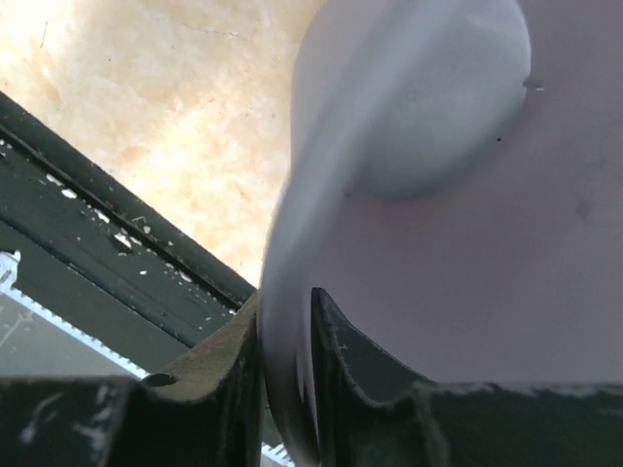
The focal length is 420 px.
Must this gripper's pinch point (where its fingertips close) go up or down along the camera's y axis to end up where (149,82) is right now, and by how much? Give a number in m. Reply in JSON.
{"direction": "up", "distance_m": 0.143}

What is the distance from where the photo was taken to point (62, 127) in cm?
34.1

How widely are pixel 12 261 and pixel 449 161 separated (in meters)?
0.384

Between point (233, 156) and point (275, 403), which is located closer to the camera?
point (275, 403)

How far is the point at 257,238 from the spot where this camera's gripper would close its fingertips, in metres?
0.248

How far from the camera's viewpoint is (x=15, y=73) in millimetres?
323

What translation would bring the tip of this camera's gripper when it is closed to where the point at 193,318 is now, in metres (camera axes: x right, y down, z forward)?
(-0.111, 0.063, 0.268)

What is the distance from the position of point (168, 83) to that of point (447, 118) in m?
0.216

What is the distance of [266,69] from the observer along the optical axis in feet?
1.106

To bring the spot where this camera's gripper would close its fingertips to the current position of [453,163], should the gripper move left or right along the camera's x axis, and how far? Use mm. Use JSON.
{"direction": "right", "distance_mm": 103}

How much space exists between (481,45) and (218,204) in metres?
0.240

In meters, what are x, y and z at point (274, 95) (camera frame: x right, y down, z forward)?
(-0.031, -0.113, 0.346)

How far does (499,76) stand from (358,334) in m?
0.246

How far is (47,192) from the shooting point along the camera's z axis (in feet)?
1.175

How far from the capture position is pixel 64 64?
32.3 centimetres

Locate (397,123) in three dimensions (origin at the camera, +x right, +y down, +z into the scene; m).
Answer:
(0.059, -0.076, 0.291)

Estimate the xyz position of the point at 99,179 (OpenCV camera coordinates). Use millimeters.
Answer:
(-185, -47, 361)

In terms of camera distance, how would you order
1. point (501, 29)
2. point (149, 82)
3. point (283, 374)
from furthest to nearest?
1. point (149, 82)
2. point (501, 29)
3. point (283, 374)

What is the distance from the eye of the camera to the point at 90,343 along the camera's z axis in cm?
41.5

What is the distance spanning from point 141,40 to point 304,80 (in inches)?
5.09

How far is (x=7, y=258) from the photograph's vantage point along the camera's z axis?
373 millimetres

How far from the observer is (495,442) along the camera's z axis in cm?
3.0

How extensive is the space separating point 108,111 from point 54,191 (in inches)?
3.45

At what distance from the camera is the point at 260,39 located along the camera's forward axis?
328 mm

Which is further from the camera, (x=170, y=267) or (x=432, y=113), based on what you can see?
(x=170, y=267)

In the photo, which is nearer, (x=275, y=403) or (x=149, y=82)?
(x=275, y=403)

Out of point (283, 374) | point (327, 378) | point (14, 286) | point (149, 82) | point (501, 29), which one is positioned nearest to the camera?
point (327, 378)
